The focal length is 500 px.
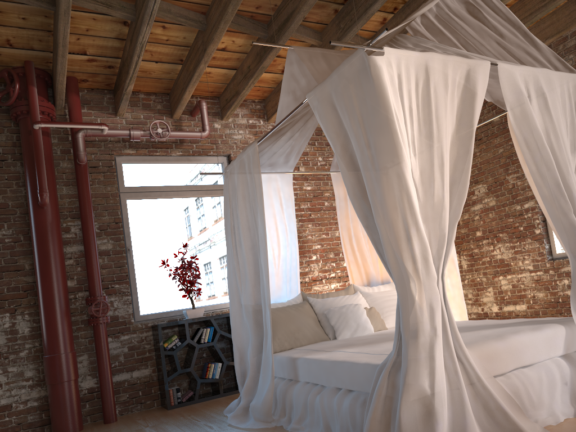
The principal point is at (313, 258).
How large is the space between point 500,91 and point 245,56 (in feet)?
8.65

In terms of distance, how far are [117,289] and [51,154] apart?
144cm

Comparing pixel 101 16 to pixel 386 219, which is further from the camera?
pixel 101 16

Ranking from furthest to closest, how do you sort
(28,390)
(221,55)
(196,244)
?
(196,244)
(221,55)
(28,390)

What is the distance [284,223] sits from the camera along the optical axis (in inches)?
182

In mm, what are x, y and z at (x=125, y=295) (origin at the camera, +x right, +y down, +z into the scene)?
(-1922, 376, 5089)

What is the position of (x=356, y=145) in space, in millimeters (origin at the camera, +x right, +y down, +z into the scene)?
(232, -606, 2664)

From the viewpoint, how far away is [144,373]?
5080mm

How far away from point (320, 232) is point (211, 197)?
1446 millimetres

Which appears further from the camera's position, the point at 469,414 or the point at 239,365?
the point at 239,365

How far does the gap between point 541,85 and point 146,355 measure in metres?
4.27

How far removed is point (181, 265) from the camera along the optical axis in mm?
5136

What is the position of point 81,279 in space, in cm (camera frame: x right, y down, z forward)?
(-229, 20, 491)

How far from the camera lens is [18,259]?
4.68 metres

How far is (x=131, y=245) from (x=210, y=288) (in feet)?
3.19

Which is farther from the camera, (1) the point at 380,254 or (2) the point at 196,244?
(2) the point at 196,244

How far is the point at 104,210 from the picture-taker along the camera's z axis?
5106mm

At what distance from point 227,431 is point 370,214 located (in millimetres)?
2046

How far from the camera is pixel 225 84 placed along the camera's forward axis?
18.3 ft

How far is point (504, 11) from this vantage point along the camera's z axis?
10.2 ft

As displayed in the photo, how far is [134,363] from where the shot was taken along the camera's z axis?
5.05 meters

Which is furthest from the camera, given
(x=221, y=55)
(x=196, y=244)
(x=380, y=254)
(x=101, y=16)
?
(x=196, y=244)

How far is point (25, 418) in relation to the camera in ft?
14.9
